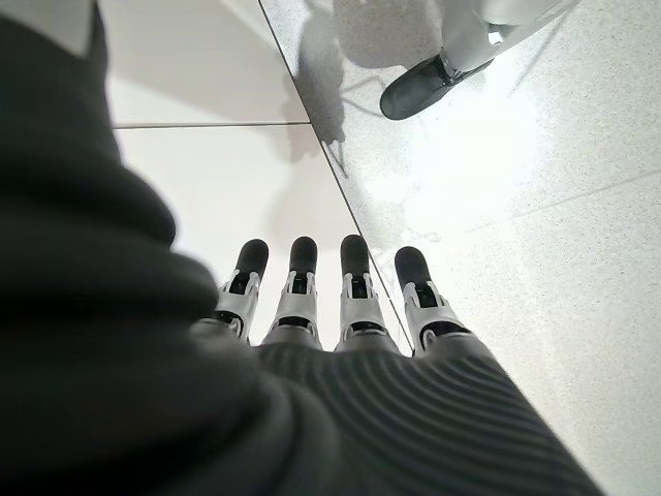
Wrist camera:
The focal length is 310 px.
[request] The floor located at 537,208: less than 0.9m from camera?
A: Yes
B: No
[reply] A: Yes
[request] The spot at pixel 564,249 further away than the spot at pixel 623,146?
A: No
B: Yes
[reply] B: Yes
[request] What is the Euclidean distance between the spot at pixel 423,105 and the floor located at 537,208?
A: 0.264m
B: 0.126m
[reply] A: 0.264m
